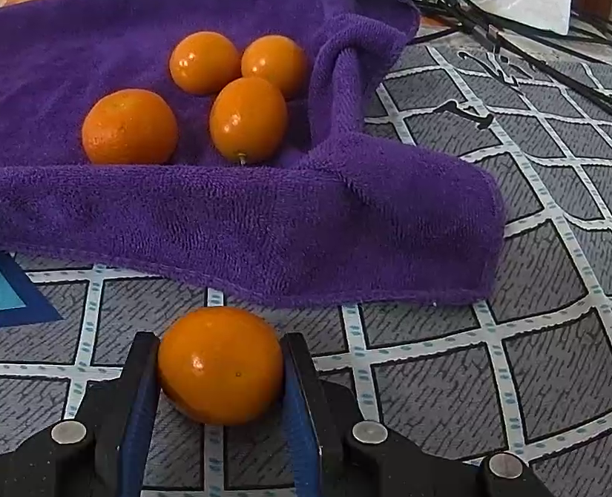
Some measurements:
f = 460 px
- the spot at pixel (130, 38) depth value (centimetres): 26
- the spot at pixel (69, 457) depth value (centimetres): 6
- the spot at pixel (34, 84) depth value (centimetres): 23
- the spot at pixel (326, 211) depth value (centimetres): 13
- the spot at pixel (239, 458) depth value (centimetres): 11
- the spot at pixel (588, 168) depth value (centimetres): 19
